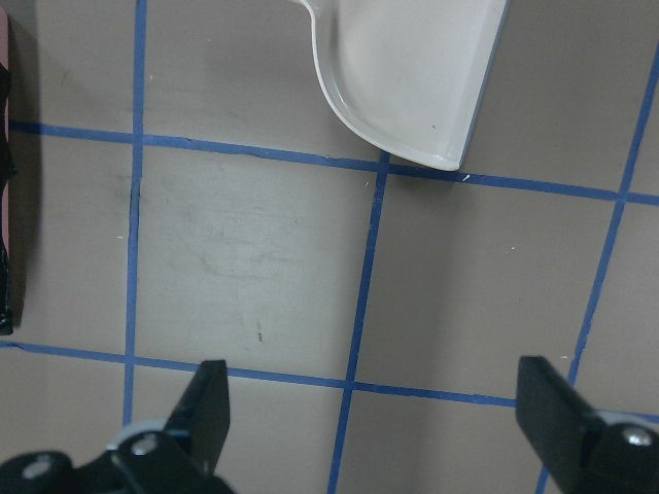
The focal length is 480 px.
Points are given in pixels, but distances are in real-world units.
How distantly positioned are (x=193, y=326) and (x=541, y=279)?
0.36 metres

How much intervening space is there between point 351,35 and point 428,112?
9.9cm

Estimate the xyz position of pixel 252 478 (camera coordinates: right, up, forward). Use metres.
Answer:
(-0.097, -0.266, 0.551)

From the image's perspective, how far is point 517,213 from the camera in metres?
0.48

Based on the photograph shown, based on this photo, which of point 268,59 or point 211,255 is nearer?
point 268,59

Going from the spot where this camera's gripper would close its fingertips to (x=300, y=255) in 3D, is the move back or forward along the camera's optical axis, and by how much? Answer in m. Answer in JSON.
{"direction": "forward", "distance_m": 0.328}

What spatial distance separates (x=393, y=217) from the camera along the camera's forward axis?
0.48 m

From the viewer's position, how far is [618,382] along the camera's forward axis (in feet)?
1.71

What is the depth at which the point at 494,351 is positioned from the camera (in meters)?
0.51

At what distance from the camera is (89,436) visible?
0.54 meters

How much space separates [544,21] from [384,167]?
192 mm

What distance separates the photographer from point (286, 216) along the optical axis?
478mm

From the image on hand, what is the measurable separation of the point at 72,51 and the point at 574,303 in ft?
1.79

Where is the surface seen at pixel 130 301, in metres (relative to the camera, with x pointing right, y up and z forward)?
(-0.215, -0.058, 0.499)

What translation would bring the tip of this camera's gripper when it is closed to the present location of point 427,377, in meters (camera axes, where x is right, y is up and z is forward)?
(0.086, -0.104, 0.361)

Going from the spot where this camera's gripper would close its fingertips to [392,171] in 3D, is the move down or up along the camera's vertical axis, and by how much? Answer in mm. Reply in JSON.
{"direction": "up", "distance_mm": 111}

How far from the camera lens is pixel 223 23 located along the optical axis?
43.5cm

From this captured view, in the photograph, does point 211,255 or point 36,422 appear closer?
point 211,255

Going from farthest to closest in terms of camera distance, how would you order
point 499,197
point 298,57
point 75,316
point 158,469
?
point 75,316 → point 499,197 → point 298,57 → point 158,469

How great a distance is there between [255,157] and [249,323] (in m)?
0.17

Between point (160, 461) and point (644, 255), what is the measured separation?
52.7 cm

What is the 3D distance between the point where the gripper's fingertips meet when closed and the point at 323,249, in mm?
330

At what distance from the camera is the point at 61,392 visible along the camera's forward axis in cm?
52.5

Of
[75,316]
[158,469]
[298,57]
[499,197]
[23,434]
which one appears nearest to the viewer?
[158,469]

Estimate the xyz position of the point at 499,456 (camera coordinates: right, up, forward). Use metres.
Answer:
(0.183, -0.239, 0.544)

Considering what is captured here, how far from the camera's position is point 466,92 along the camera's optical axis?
1.462 ft
